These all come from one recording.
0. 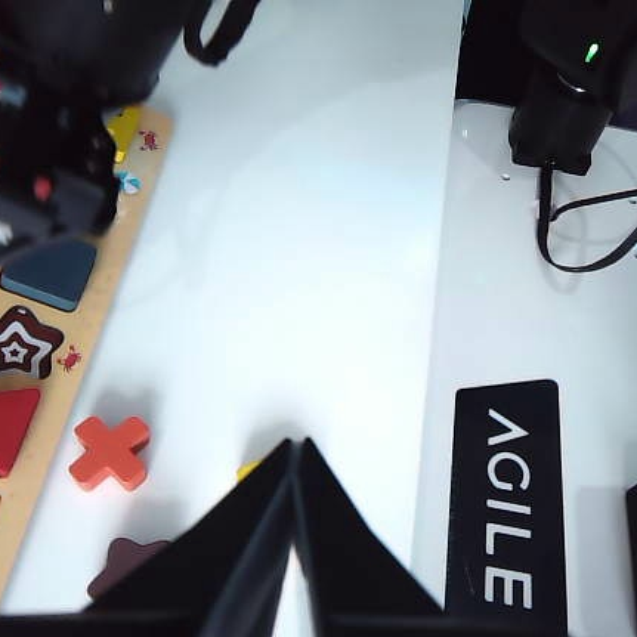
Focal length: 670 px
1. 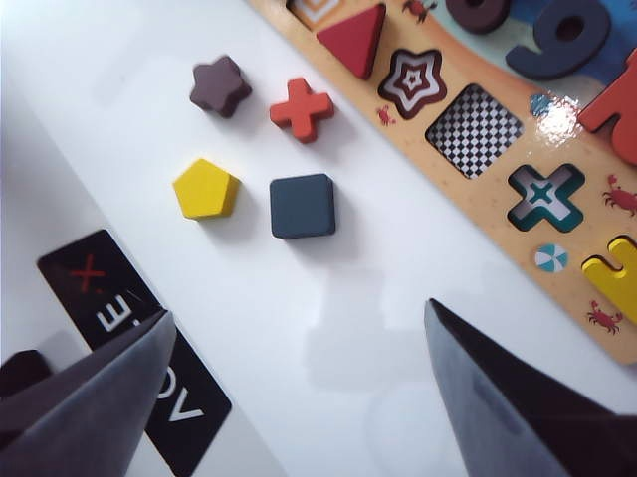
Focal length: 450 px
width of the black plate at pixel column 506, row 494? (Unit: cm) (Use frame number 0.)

8.4 centimetres.

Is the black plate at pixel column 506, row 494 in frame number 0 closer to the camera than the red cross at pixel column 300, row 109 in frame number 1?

No.

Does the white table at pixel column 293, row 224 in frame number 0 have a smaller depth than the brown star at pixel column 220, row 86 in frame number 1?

No.

